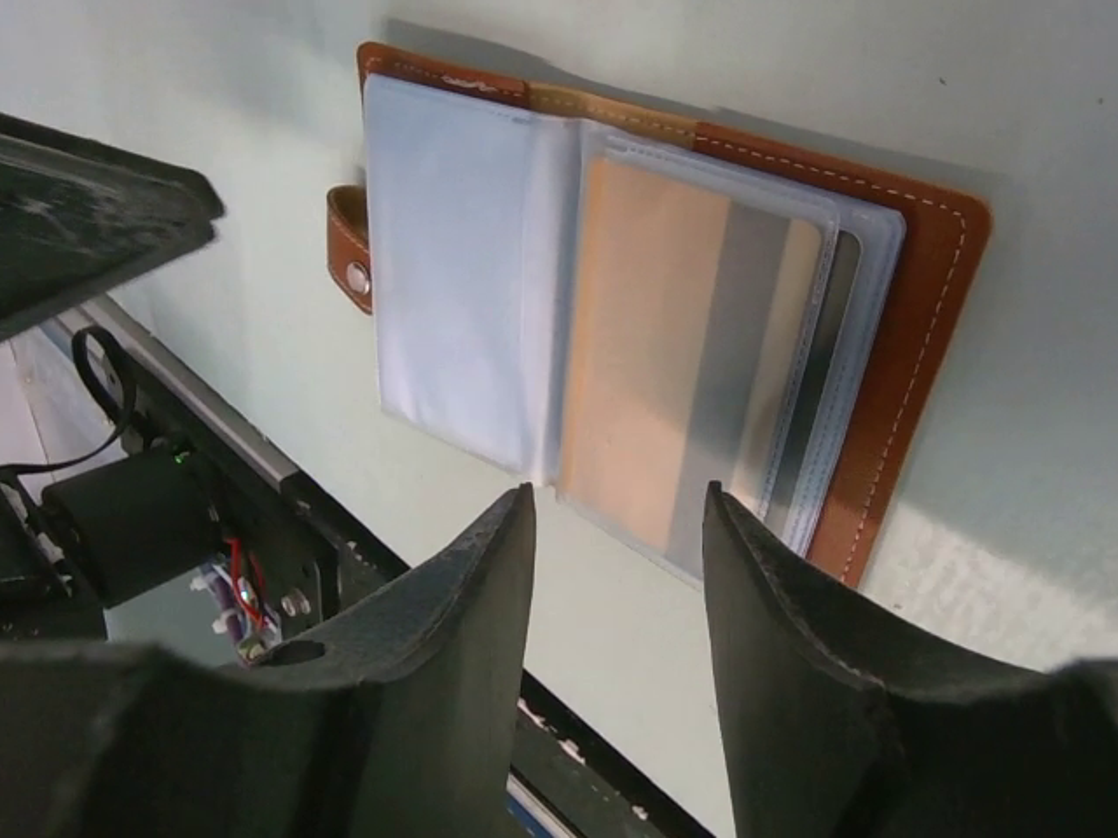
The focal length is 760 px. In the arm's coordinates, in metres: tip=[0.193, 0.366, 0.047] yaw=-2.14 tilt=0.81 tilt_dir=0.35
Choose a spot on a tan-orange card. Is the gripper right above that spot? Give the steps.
Tan-orange card: pixel (645, 332)
Where the gripper would land: (686, 460)
Offset right in the picture: about -0.012 m
Offset up in the picture: about 0.027 m
Picture right, in the arm's axes = (cos(yaw), sin(yaw)) = (cos(-2.14), sin(-2.14)) = (-0.539, -0.842)
Picture up, in the arm's axes = (-sin(yaw), cos(yaw)) = (0.842, -0.539)
Move = offset right * picture right + offset up * picture up = -0.012 * (-0.539, -0.842) + 0.027 * (0.842, -0.539) = (0.029, -0.004) m
Target = tip + move = (0.193, 0.366) + (0.029, -0.004) = (0.222, 0.362) m
Distance to move = sqrt(0.029^2 + (-0.004)^2) = 0.029 m
Lined up (within 0.02 m)? 0.029 >= 0.02, so no
